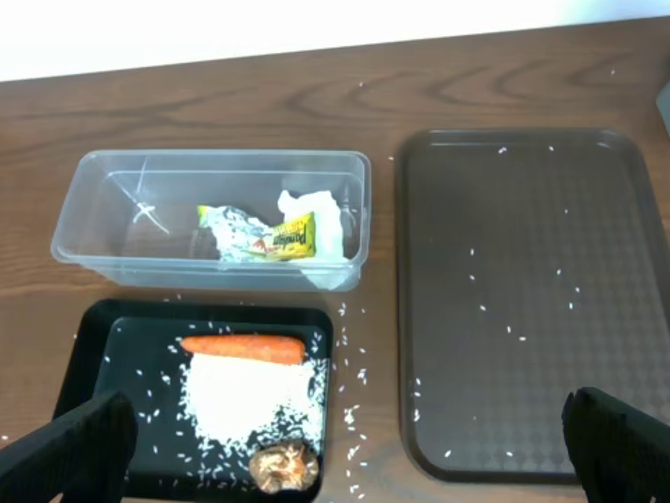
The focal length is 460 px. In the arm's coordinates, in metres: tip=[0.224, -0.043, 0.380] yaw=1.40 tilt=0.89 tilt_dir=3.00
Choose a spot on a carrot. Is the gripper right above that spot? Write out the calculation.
Carrot: at (268, 348)
Going straight down, the gripper lands at: (362, 451)
Offset right in the image ≈ -0.097 m
Offset up in the image ≈ 0.096 m
Image right, in the arm's axes = (cos(yaw), sin(yaw)) = (cos(1.40), sin(1.40)) = (0.170, 0.985)
Image up, in the arm's axes = (-sin(yaw), cos(yaw)) = (-0.985, 0.170)
Move = offset right · image right + offset up · image up = -0.097 · (0.170, 0.985) + 0.096 · (-0.985, 0.170) = (-0.111, -0.079) m
Goal = tip + move = (0.224, -0.043) + (-0.111, -0.079) = (0.113, -0.122) m
Distance to move = √((-0.111)² + (-0.079)²) = 0.136 m
Lined up (within 0.02 m)? 0.136 ≥ 0.02, so no
